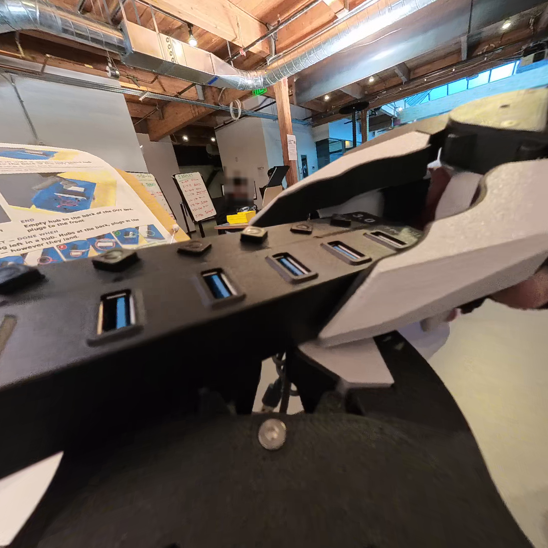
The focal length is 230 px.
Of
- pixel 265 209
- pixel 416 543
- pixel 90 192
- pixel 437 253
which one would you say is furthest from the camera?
pixel 90 192

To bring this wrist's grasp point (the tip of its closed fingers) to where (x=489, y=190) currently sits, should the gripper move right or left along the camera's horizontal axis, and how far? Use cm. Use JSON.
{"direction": "right", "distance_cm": 7.0}

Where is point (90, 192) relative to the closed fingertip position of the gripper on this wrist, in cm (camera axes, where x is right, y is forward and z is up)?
(-25.5, 17.6, 10.3)

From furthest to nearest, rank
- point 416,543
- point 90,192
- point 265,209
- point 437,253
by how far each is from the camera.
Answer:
point 90,192 → point 265,209 → point 437,253 → point 416,543

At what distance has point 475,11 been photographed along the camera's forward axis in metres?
2.70

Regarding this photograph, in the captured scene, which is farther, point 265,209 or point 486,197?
point 265,209

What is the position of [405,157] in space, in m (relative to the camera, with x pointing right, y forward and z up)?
(0.062, 0.109, 0.055)

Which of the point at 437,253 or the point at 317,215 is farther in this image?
the point at 317,215

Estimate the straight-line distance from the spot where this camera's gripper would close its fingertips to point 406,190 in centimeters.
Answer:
8.1

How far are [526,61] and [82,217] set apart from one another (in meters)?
7.76

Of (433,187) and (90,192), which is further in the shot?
(90,192)

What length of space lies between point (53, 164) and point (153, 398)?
43.1 centimetres

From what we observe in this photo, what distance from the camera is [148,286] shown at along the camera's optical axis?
59 millimetres

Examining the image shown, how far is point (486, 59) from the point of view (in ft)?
15.52

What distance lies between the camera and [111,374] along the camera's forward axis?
0.04 metres

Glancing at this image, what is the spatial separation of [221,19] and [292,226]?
14.705 ft

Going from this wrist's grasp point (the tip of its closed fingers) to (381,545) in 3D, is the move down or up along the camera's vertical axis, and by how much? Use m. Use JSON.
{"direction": "down", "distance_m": 0.053}

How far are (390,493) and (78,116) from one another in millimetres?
5105

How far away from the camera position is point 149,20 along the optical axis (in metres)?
3.19

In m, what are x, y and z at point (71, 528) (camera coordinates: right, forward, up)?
(-0.033, 0.038, -0.042)

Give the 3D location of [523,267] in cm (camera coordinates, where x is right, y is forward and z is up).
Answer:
(6.7, 6.2, 0.2)

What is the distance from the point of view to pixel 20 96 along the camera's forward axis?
2978 mm

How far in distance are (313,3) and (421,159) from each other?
3.95 metres

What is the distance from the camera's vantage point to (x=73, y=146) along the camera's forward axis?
11.249 ft

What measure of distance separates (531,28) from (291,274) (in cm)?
782.3

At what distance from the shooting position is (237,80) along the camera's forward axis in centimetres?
359.0

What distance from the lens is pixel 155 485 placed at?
0.04 m
